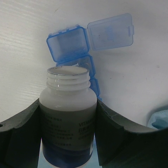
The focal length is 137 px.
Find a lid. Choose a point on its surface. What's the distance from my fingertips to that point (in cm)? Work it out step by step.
Where the fingertips would meet: pixel (68, 99), depth ≈ 14.9 cm
Lid: pixel (110, 31), depth ≈ 12.1 cm
Forward = object depth - fingertip depth = 12.1 - 14.9 = -2.8 cm
Right of the fingertips ≈ 3.8 cm
Down from the fingertips ≈ -6.4 cm
Distance = √(forward² + right² + down²) = √((-2.8)² + 3.8² + (-6.4)²) = 8.0 cm
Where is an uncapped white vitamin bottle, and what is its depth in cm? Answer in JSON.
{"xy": [67, 101], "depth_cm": 9.8}
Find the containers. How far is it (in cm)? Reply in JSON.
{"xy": [67, 42], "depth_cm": 13.5}
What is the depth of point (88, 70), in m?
0.109
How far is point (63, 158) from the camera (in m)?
0.109
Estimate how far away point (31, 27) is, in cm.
14.4
